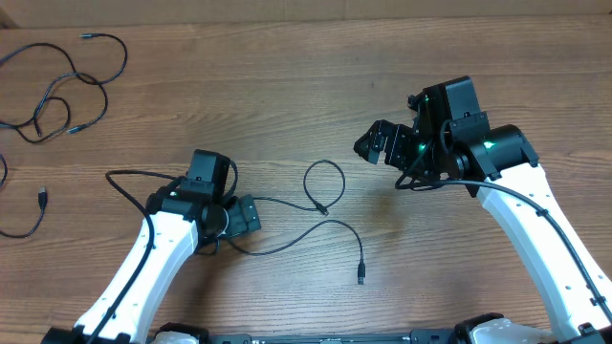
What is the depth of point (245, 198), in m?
0.781
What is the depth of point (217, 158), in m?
0.655
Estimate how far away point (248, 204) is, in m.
0.777
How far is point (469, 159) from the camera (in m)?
0.506
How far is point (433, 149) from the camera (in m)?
0.605
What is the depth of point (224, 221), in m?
0.705
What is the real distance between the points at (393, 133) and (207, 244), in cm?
36.0
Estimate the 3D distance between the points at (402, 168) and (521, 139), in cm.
18.9
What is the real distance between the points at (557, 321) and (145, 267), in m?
0.432
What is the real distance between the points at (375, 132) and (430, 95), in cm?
11.3
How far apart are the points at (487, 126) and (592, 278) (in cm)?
21.6
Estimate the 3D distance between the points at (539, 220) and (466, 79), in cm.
19.6
